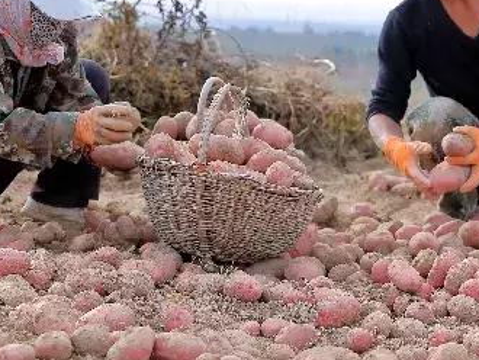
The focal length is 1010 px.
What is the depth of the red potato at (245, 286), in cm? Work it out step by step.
Edge pixels: (225, 281), (262, 294)
Actual size: about 10.3 cm
Apparent size = sqrt((262 - 225)^2 + (294 - 281)^2) = 39 px
Distance from the camera = focal length * actual size / apparent size = 1010 * 10.3 / 39 = 266.7 cm
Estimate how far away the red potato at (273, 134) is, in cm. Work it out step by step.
Edge pixels: (255, 125), (293, 146)
Actual size: about 14.2 cm
Apparent size = sqrt((293 - 255)^2 + (146 - 125)^2) = 43 px
Distance from the camera = focal length * actual size / apparent size = 1010 * 14.2 / 43 = 333.5 cm
